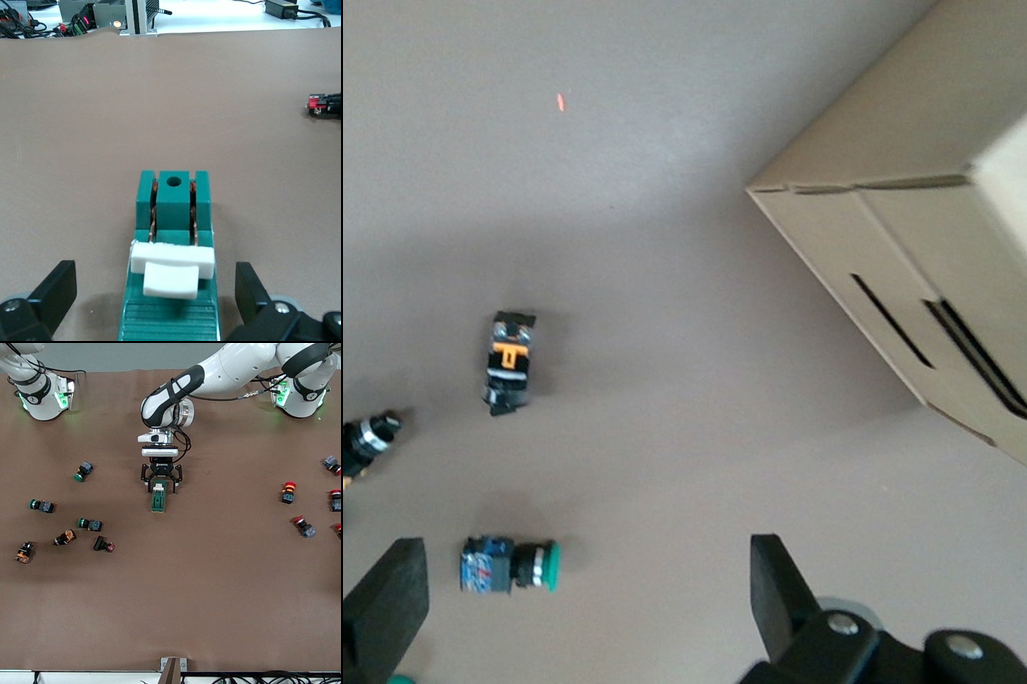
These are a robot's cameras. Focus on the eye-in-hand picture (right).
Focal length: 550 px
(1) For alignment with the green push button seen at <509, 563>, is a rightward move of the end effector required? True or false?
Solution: False.
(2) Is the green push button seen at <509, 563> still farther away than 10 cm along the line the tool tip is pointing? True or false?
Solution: True.
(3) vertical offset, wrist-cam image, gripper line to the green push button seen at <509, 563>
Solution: A correction of 14.7 cm down.
